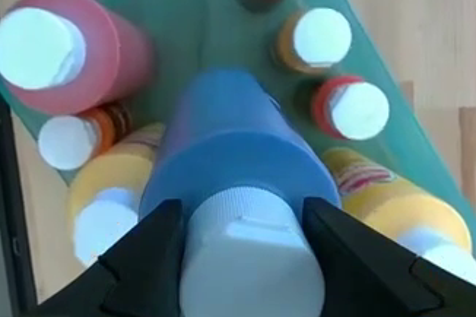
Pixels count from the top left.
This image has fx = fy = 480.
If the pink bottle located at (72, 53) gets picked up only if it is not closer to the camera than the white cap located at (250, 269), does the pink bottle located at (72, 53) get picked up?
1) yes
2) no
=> 1) yes
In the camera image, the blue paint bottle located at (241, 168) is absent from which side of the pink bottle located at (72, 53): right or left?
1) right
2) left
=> 2) left
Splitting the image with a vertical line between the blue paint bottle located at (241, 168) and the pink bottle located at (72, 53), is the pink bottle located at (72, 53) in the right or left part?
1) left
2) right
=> 1) left
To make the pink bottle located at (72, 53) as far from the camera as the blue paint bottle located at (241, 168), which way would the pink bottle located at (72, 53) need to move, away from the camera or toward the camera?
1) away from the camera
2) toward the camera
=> 2) toward the camera
